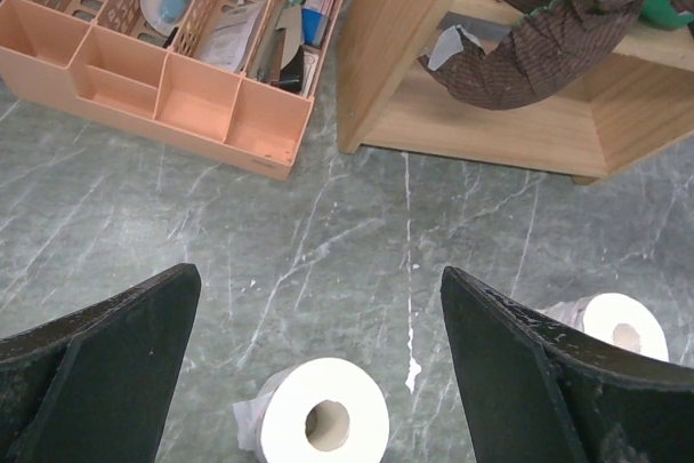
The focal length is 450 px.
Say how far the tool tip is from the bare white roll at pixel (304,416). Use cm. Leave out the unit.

25.4

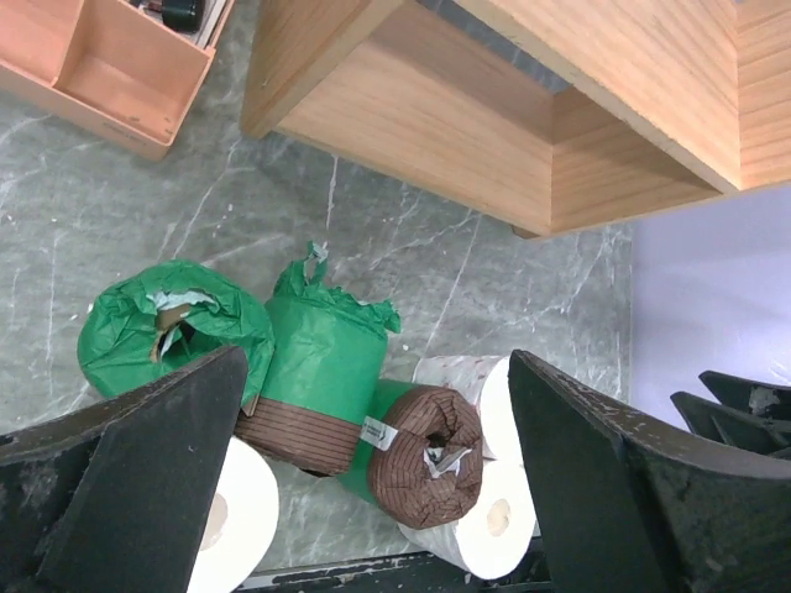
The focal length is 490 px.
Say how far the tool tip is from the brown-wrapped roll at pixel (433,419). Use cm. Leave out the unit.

27.2

